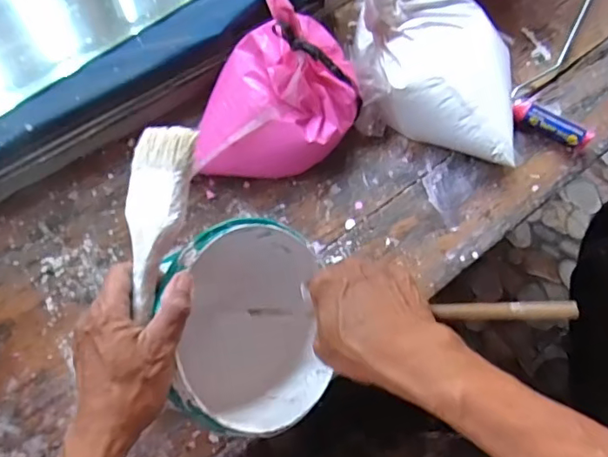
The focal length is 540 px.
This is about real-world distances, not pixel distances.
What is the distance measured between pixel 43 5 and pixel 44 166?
566mm

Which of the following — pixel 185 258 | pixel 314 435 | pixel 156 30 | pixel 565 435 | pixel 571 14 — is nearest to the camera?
pixel 565 435

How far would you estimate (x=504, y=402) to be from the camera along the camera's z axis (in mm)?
302

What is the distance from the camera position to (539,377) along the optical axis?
4.347ft

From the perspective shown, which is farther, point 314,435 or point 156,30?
point 314,435

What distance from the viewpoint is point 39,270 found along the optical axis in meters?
0.620

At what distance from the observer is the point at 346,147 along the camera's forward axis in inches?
27.87

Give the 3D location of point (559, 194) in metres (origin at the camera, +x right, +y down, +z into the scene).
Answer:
(0.732, -0.098, 1.570)

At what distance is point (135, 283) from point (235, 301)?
0.576 feet

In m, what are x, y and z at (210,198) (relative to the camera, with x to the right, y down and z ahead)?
(-0.117, -0.038, 0.670)

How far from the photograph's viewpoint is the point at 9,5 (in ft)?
3.196

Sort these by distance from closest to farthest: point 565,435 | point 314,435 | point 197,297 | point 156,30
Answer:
point 565,435 → point 197,297 → point 156,30 → point 314,435

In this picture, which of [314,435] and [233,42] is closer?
[233,42]

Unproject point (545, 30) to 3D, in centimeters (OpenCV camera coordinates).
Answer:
(36.5, -29.9, 82.0)

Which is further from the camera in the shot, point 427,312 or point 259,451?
point 259,451

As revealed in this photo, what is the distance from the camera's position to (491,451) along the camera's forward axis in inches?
11.75

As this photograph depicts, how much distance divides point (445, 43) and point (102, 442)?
600 millimetres

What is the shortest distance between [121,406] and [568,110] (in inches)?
27.30

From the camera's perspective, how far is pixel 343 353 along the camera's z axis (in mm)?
350

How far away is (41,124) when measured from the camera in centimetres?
62.6

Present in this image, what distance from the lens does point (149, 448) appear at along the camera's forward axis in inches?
21.73

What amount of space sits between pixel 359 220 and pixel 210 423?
342 mm

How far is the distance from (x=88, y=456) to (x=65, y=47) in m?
0.971
